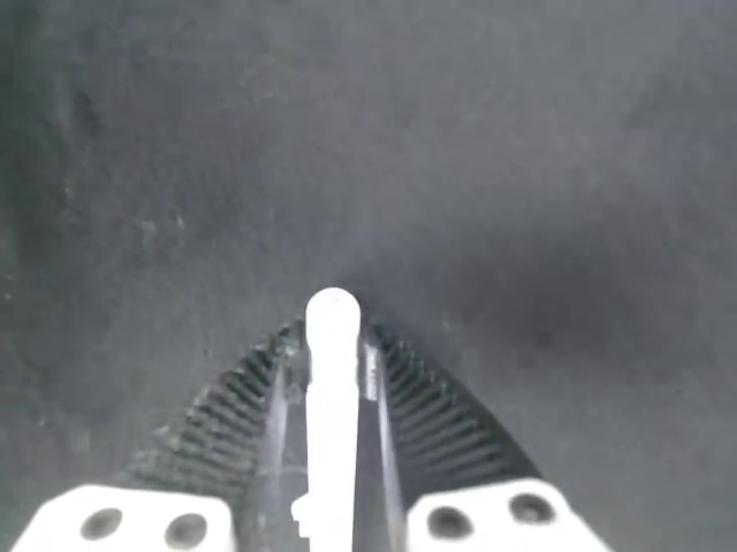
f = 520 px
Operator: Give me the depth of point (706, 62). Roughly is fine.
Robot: Approximately 10 cm.
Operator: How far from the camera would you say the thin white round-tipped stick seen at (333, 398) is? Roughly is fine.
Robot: It's roughly 13 cm from the lens.
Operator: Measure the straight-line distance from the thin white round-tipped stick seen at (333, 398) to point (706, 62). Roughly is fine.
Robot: Around 11 cm.
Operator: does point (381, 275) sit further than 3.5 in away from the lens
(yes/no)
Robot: yes
